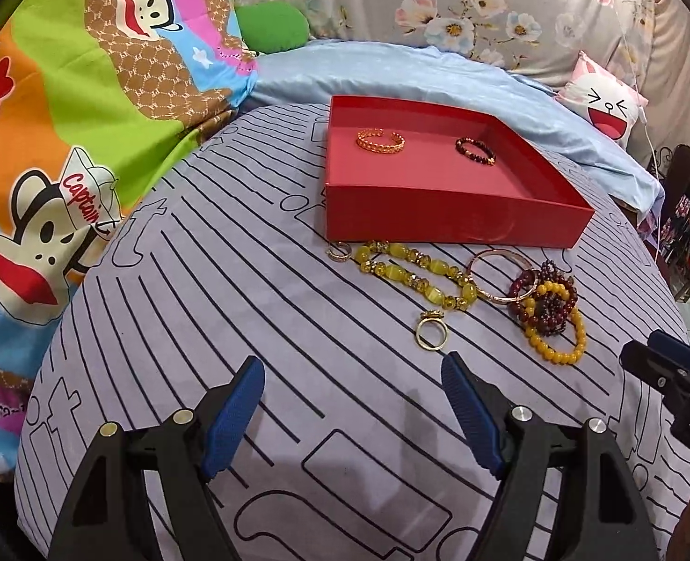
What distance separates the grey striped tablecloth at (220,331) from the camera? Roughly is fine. 0.16 meters.
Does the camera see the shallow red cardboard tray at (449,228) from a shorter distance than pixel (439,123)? Yes.
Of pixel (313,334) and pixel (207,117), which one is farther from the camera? Pixel (207,117).
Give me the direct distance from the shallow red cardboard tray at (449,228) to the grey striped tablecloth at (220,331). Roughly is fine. 0.17 meters.
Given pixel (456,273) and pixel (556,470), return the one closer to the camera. Pixel (556,470).
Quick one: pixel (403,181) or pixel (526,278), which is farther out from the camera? Pixel (403,181).
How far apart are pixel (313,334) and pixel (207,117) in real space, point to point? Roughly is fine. 0.43 meters.
